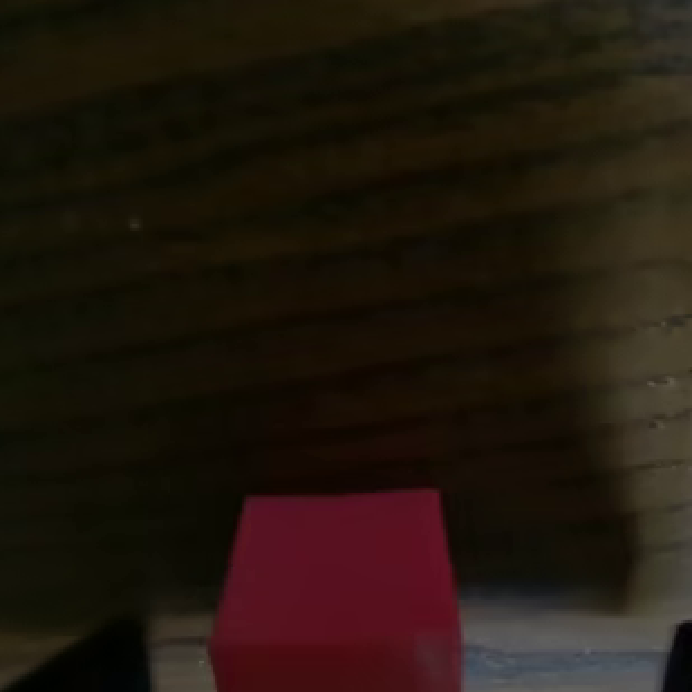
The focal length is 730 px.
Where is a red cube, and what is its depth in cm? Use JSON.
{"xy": [334, 648], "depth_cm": 6.9}
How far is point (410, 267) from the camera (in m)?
0.082
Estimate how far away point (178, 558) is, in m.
0.097
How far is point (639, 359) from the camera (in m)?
0.089
